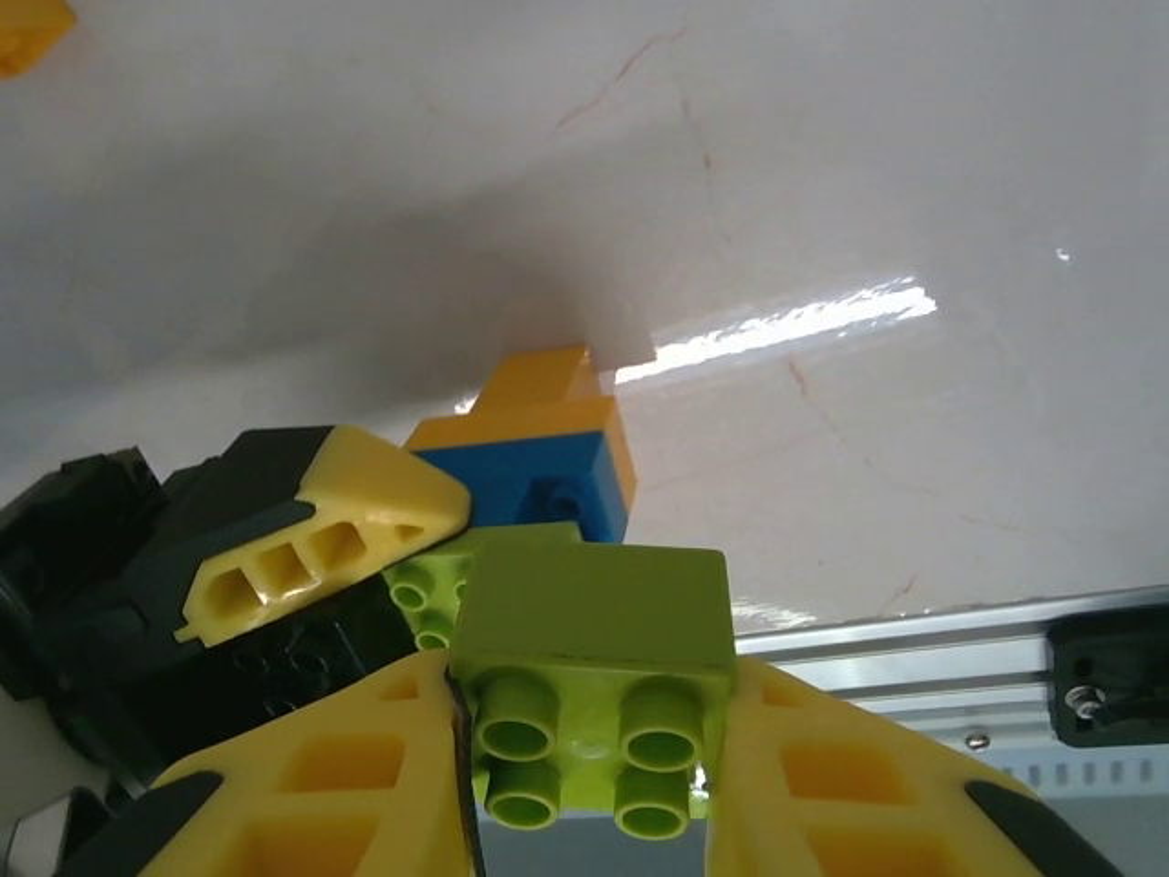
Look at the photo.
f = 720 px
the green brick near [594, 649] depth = 0.079 m
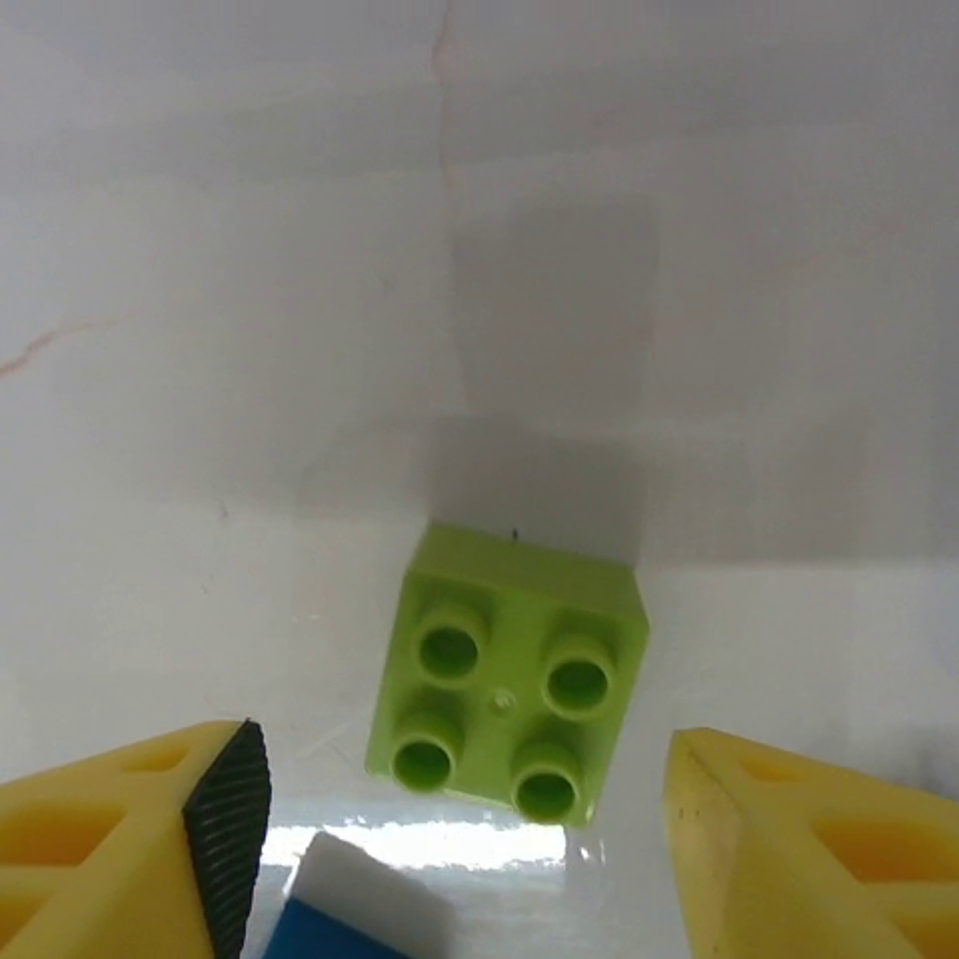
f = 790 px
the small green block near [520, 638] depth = 0.099 m
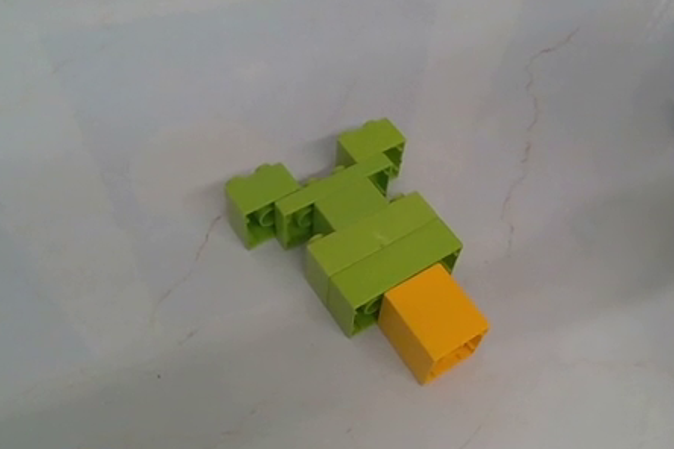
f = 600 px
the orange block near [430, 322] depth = 0.260 m
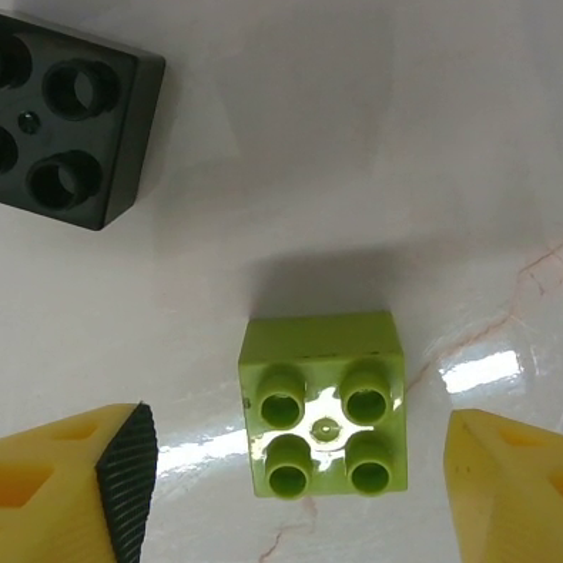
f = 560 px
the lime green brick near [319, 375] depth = 0.106 m
